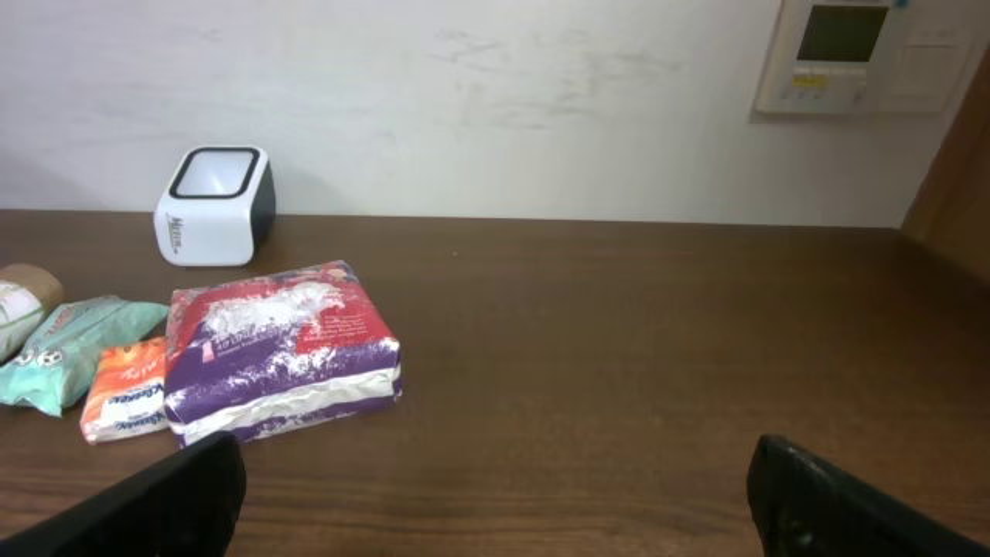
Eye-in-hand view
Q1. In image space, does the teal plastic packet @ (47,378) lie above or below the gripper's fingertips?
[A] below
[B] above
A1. [B]

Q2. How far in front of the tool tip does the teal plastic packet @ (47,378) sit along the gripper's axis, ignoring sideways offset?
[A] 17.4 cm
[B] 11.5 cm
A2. [A]

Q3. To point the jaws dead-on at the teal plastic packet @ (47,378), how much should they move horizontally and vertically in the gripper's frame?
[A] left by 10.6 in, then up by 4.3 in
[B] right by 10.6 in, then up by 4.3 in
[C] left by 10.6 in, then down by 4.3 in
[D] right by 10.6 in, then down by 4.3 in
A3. [C]

